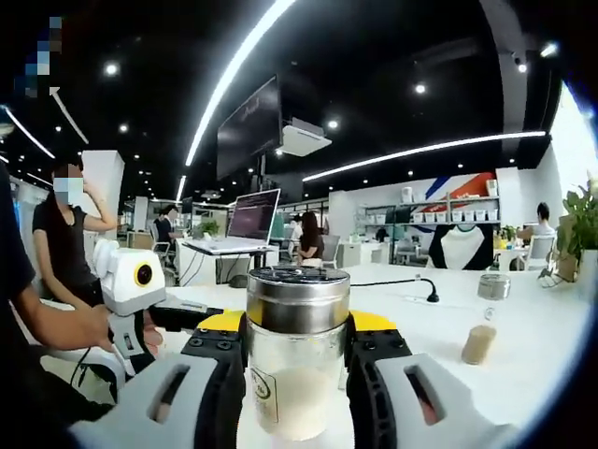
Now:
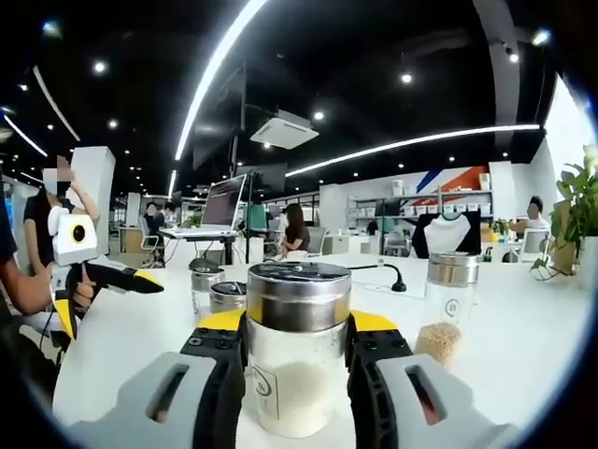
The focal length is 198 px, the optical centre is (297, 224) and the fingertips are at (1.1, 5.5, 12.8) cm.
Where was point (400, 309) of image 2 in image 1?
[431, 318]
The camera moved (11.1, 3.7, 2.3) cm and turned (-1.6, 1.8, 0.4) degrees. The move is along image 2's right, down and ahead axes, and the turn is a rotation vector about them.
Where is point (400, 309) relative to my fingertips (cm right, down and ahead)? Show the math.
Match in image 1: (431, 318)
Lens distortion: too large to triangulate
Depth by eye ≈ 29.8 cm
Right of the camera ≈ 18.6 cm
Down from the camera ≈ 15.3 cm
From the fingertips = (right, down, depth) − fingertips = (18.6, 15.3, 29.8) − (1.1, 5.5, 12.8) = (17.5, 9.8, 17.0) cm
Would closing now pinch that exact spot? no
